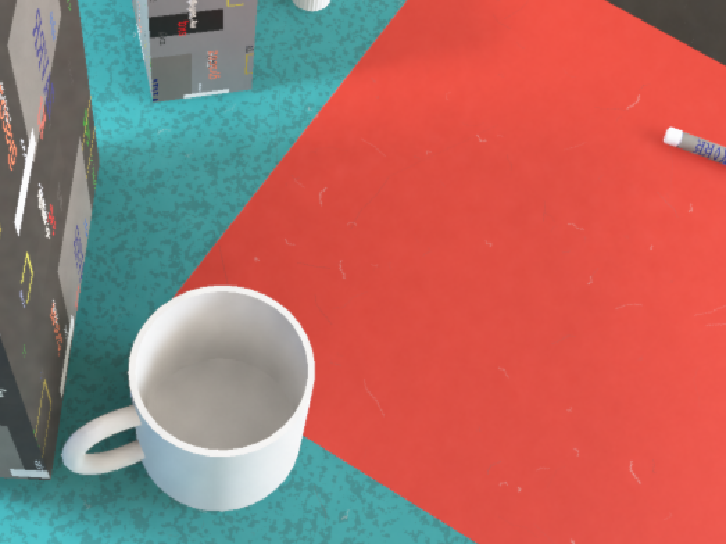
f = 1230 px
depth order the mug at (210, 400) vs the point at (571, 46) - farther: the point at (571, 46)
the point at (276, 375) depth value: 64.1 centimeters
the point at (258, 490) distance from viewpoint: 60.6 centimeters
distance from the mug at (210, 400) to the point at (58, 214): 13.1 centimeters
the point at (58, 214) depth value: 57.2 centimeters
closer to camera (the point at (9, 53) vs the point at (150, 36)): the point at (9, 53)
